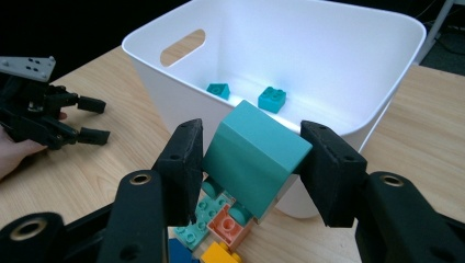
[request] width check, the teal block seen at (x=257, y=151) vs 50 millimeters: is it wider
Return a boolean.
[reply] False
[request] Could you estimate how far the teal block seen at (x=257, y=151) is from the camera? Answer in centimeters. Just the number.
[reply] 8.5
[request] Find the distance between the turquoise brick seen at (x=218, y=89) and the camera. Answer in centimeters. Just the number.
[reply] 37.2
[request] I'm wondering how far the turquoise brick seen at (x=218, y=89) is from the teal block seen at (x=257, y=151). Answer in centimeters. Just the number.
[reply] 29.8
